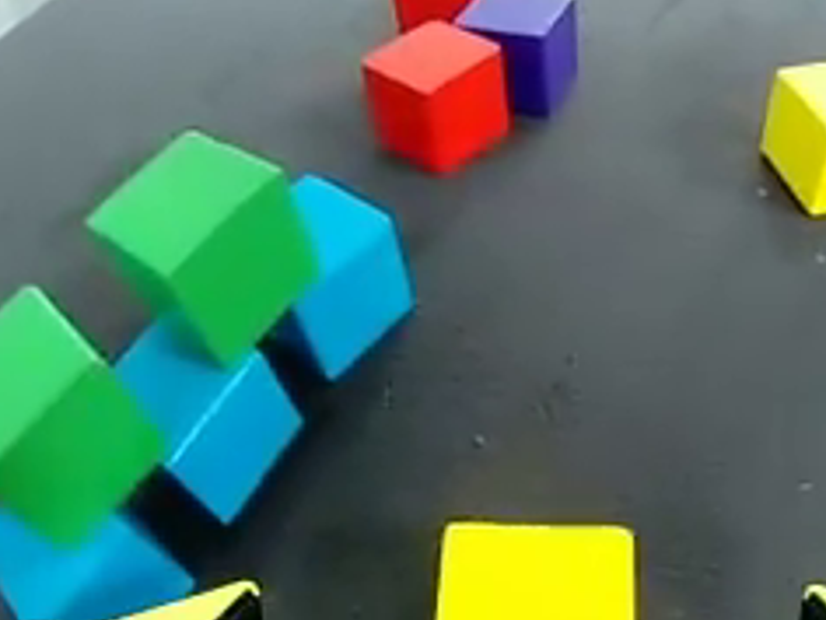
Quick one: depth of the purple cube located at (530, 15)? Report lengths in centimetres. Return JSON. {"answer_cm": 20.8}
narrower than 9 cm, the red cube located at (435, 82)? Return JSON. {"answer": true}
distance camera the yellow cube located at (537, 600)
Report lengths in centimetres. Return JSON. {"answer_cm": 10.7}
Which of the green cube located at (208, 232) and the red cube located at (435, 82) is at the greater distance from the camera? Return JSON. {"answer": "red cube"}
